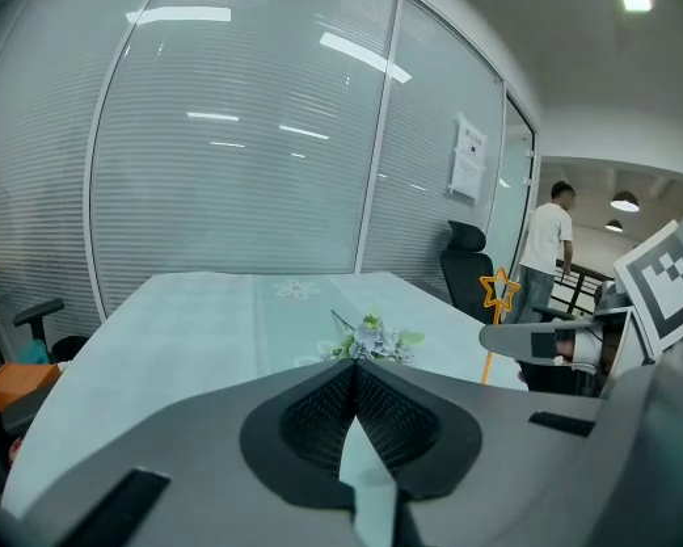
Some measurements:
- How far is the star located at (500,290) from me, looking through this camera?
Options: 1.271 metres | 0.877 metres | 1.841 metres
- 1.841 metres
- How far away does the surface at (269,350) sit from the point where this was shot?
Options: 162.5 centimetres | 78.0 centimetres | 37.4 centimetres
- 37.4 centimetres
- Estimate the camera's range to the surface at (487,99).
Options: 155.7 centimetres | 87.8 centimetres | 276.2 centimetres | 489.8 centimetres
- 87.8 centimetres
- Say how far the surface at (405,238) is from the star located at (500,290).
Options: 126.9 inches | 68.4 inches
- 68.4 inches
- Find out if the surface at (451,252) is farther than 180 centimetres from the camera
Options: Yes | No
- No
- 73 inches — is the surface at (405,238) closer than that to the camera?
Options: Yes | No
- Yes
